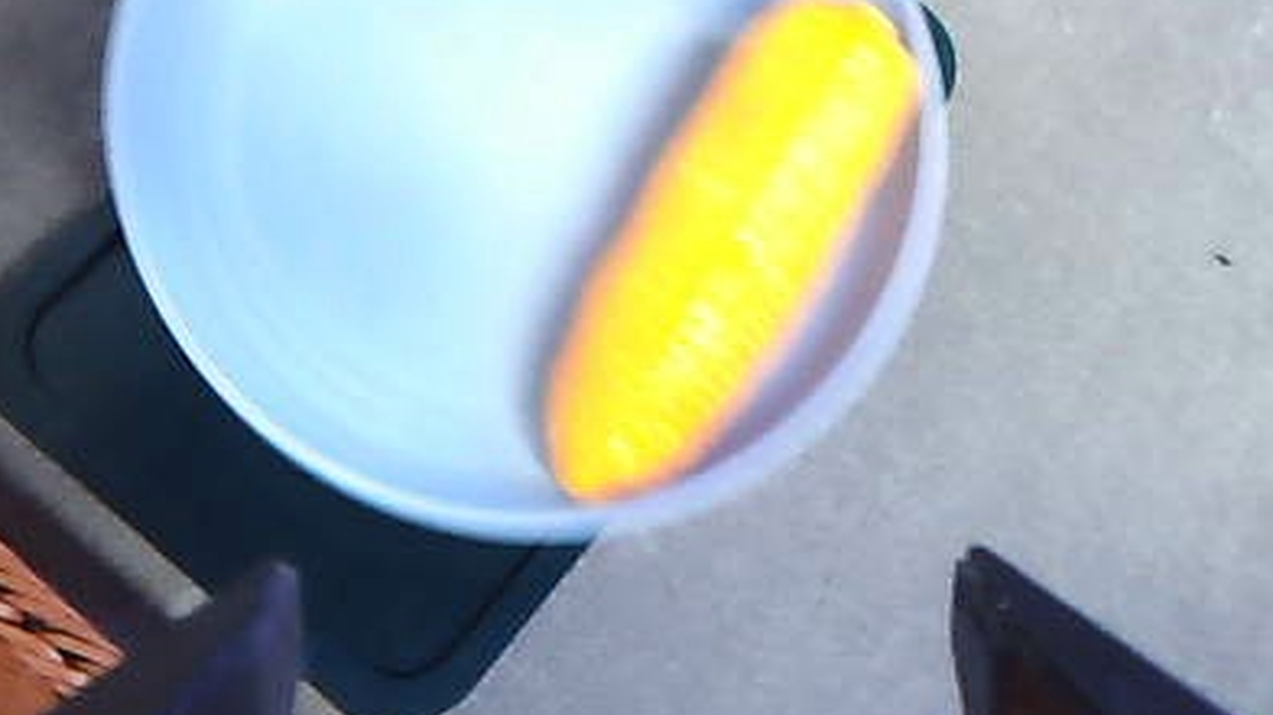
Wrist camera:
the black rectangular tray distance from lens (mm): 397
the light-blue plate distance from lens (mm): 400
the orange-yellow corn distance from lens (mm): 370
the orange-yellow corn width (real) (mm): 55
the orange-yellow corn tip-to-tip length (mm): 150
